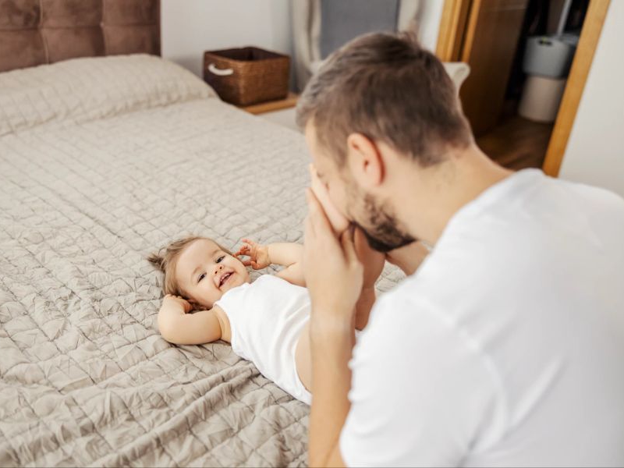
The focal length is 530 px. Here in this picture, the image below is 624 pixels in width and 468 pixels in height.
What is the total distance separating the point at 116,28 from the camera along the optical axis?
106 inches

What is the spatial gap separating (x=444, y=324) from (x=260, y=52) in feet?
9.69

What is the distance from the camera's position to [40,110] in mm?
2242

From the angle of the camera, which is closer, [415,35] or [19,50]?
[415,35]

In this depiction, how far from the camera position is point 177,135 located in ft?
7.61

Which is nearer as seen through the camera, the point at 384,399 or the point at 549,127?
the point at 384,399

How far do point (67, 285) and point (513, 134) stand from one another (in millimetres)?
3603

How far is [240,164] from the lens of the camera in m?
2.11

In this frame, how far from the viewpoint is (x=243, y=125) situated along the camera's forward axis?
8.19 feet

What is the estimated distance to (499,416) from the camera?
60cm

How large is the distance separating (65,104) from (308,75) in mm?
1671

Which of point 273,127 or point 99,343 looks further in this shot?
point 273,127

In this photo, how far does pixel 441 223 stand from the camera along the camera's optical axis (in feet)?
2.43

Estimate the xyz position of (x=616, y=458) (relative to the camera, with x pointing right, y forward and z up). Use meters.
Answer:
(0.38, 0.67, -0.28)

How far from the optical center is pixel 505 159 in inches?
144

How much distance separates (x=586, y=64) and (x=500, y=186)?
2564 millimetres

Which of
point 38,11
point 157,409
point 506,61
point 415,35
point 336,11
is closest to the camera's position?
point 415,35

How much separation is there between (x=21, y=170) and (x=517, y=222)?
1847 millimetres

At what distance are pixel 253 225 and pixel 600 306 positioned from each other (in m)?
1.18

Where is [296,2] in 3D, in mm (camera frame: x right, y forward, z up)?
(-101, 3323, 1452)

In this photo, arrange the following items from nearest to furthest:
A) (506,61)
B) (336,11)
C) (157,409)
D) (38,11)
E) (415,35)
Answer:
1. (415,35)
2. (157,409)
3. (38,11)
4. (336,11)
5. (506,61)

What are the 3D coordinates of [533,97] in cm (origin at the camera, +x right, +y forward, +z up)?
(181, 435, 111)

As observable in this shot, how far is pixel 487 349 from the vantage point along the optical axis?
57 cm
